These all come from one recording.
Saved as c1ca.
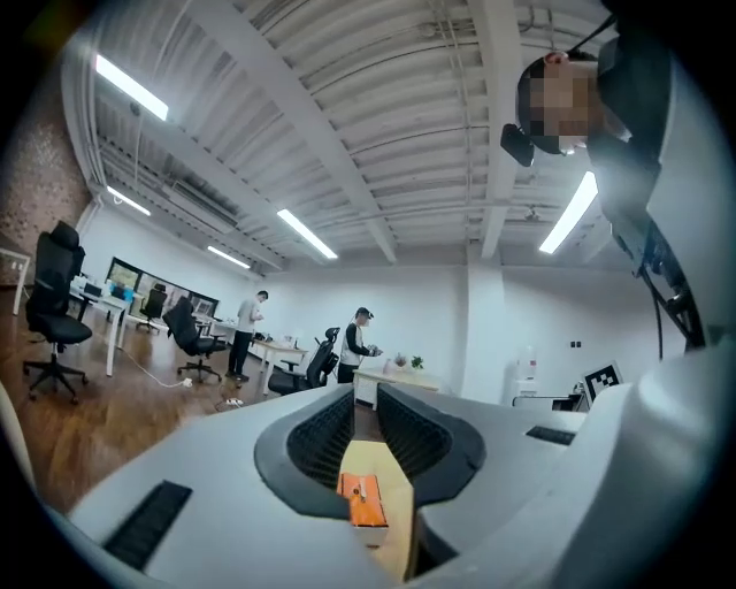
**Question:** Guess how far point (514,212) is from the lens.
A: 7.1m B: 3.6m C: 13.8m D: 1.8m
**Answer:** D: 1.8m

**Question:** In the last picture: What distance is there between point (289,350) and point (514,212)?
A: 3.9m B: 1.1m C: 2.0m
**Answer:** A: 3.9m

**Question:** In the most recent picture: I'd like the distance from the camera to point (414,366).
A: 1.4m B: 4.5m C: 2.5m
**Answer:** C: 2.5m

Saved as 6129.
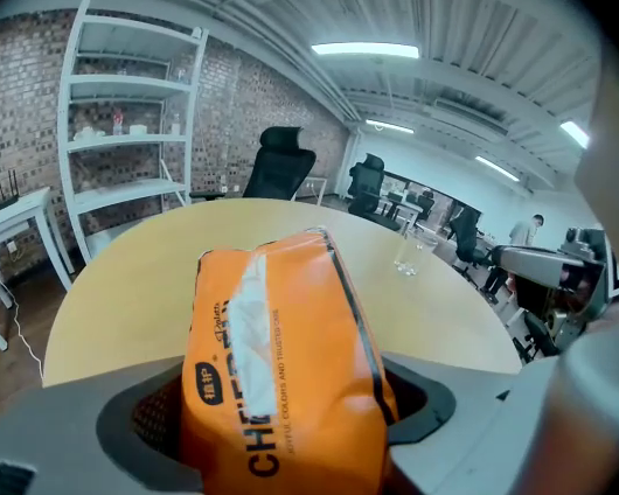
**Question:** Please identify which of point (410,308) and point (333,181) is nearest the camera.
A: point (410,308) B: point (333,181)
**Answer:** A: point (410,308)

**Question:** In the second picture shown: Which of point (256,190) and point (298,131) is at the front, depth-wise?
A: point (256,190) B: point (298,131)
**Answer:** B: point (298,131)

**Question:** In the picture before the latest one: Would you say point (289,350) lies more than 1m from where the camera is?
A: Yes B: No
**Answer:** A: Yes

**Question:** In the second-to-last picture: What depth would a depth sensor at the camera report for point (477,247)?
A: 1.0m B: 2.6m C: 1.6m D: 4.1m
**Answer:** B: 2.6m

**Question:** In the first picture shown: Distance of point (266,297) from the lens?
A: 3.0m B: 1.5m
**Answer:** A: 3.0m

